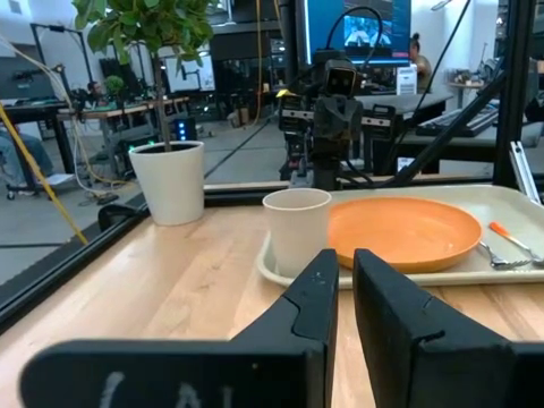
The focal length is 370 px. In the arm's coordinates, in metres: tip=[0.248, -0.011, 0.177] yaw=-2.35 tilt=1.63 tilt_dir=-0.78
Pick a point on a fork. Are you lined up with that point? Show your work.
Fork: pixel (503, 265)
Going straight down, the gripper lands: below the image
Error right in the image ≈ 0.219 m
Error up in the image ≈ 0.323 m
Image right, in the arm's axes = (cos(yaw), sin(yaw)) = (cos(-2.35), sin(-2.35)) = (-0.703, -0.711)
Image up, in the arm's axes = (-sin(yaw), cos(yaw)) = (0.711, -0.703)
Move = error right * image right + error up * image up = 0.219 * (-0.703, -0.711) + 0.323 * (0.711, -0.703) = (0.076, -0.383) m
Goal = tip + move = (0.248, -0.011) + (0.076, -0.383) = (0.324, -0.394) m
Distance to move = sqrt(0.076^2 + (-0.383)^2) = 0.390 m
Lined up (within 0.02 m)? 0.390 >= 0.02, so no
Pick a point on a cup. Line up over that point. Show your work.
Cup: pixel (297, 239)
Going straight down, the gripper lands: below the image
Error right in the image ≈ -0.036 m
Error up in the image ≈ 0.295 m
Image right, in the arm's axes = (cos(yaw), sin(yaw)) = (cos(-2.35), sin(-2.35)) = (-0.703, -0.711)
Image up, in the arm's axes = (-sin(yaw), cos(yaw)) = (0.711, -0.703)
Move = error right * image right + error up * image up = -0.036 * (-0.703, -0.711) + 0.295 * (0.711, -0.703) = (0.235, -0.182) m
Goal = tip + move = (0.248, -0.011) + (0.235, -0.182) = (0.483, -0.193) m
Distance to move = sqrt(0.235^2 + (-0.182)^2) = 0.297 m
Already lined up (within 0.02 m)? 0.297 >= 0.02, so no
